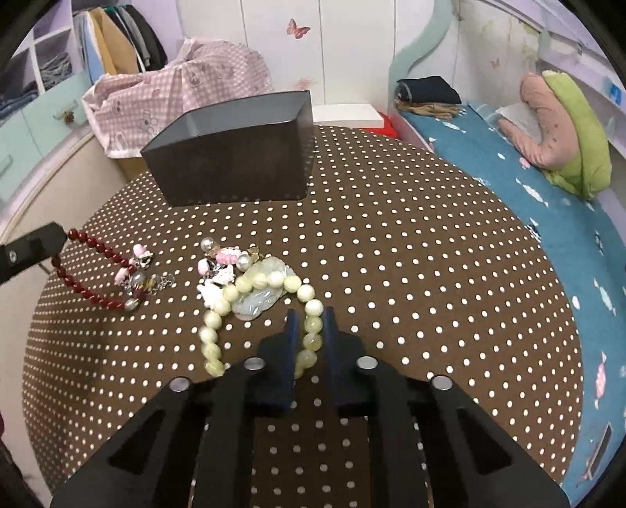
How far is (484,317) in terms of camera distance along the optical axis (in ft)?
0.378

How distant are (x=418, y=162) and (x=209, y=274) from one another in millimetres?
216

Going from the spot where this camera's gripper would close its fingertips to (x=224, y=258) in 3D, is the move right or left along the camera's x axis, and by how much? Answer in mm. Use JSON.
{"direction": "left", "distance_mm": 56}

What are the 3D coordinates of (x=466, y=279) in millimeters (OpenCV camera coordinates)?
(102, 12, 132)

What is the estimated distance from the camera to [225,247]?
16.0 cm

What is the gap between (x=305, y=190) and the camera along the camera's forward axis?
189mm

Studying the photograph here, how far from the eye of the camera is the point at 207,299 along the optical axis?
13.6 centimetres

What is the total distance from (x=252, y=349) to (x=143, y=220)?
186 millimetres

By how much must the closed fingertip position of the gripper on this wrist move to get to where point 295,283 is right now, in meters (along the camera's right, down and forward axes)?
(-0.008, -0.024, 0.006)

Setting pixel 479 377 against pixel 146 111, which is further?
pixel 146 111

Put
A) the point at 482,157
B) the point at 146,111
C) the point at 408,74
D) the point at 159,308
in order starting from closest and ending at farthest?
the point at 159,308, the point at 146,111, the point at 482,157, the point at 408,74

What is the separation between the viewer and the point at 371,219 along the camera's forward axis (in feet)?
0.558

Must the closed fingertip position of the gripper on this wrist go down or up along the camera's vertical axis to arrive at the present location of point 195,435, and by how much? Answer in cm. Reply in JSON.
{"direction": "down", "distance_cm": 1.7}

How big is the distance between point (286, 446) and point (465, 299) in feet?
0.425

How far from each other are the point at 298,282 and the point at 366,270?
0.140 ft

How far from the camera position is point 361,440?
88mm

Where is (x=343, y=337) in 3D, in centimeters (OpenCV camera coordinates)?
(1.4, 3.2, 9.5)

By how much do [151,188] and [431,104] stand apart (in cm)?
124.0

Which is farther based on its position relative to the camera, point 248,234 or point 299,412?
point 248,234

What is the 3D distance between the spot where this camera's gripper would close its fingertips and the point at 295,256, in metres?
0.048

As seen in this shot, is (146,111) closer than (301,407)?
No

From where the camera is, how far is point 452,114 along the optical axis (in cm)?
92.8

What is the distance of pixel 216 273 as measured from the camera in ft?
0.485

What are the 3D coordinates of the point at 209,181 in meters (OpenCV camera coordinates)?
(-0.081, -0.065, 0.182)

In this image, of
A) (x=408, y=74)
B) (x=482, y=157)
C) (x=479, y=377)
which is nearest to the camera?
(x=479, y=377)

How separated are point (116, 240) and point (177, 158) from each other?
11.7cm

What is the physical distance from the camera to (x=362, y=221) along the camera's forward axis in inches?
6.68
